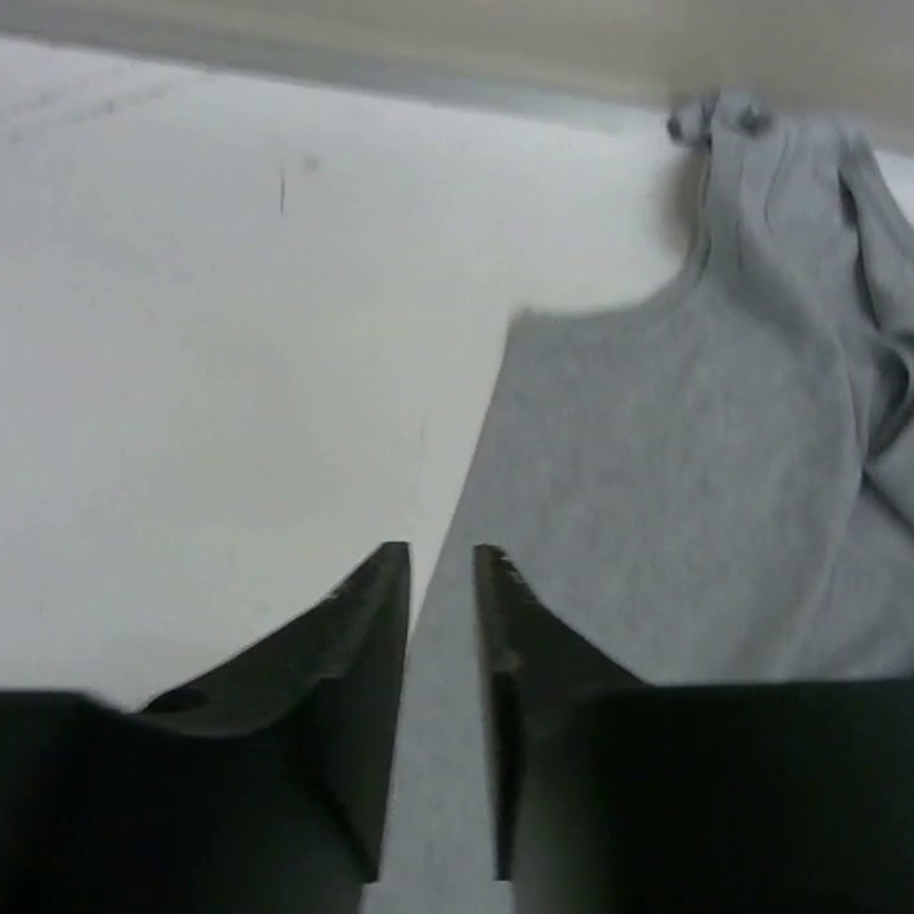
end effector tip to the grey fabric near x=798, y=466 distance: 25.0 centimetres
